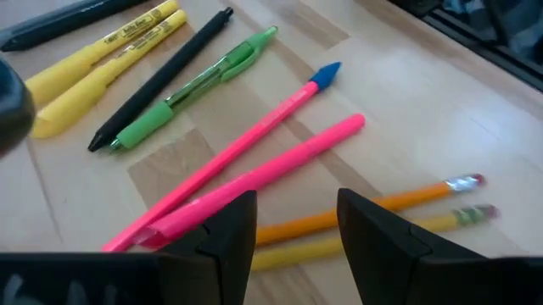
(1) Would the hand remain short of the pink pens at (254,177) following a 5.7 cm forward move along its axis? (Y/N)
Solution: N
